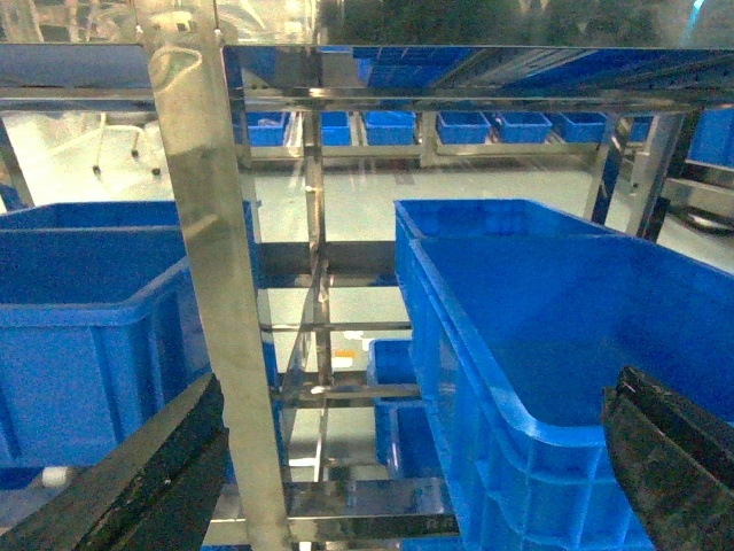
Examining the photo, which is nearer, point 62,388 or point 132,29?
point 132,29

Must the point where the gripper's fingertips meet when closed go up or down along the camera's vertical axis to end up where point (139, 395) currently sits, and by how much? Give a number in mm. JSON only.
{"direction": "down", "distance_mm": 79}

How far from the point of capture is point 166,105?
229 mm

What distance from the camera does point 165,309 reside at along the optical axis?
45.9 centimetres

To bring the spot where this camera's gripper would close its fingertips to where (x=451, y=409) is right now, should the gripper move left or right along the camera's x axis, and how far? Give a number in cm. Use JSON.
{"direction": "right", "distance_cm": 5.7}

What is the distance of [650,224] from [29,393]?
1.126 m

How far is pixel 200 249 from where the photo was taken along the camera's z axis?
0.879 feet

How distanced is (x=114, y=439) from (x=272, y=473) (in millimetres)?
175

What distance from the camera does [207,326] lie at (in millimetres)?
294

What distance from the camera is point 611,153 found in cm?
100.4

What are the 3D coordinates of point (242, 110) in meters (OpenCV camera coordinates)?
(-0.075, -0.098, 0.258)

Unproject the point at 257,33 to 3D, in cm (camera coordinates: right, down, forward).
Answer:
(-5.7, -12.1, 22.0)

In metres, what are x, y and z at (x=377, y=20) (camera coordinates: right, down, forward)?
(0.000, -0.127, 0.219)

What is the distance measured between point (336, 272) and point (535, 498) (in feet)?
2.975

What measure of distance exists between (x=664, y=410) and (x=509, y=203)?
1032 millimetres

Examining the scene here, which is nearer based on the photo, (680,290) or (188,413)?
(188,413)

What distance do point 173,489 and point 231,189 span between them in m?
0.197

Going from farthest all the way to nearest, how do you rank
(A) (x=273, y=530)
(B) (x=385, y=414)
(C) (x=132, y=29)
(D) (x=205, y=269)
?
(B) (x=385, y=414) > (A) (x=273, y=530) > (D) (x=205, y=269) > (C) (x=132, y=29)

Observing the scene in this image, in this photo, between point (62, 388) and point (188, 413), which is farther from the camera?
point (62, 388)

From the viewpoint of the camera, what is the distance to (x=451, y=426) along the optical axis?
0.415m

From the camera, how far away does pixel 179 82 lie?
22.4 cm

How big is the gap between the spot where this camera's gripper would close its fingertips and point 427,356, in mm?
444

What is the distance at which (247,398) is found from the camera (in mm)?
326

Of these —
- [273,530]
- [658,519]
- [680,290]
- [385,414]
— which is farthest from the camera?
[385,414]

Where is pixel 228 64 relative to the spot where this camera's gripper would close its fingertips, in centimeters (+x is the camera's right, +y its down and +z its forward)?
(-8.3, -13.3, 12.9)

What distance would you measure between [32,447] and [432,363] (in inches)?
15.72

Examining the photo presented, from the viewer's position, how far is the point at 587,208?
1.078 metres
